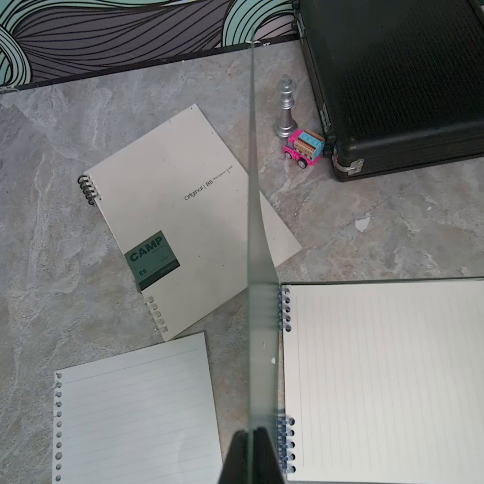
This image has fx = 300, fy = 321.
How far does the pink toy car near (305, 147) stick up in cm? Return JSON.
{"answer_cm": 3.5}
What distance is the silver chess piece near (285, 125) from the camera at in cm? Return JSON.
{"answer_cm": 39.0}
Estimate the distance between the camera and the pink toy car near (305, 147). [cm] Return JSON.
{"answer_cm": 36.3}
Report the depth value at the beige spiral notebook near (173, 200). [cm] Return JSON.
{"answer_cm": 39.1}
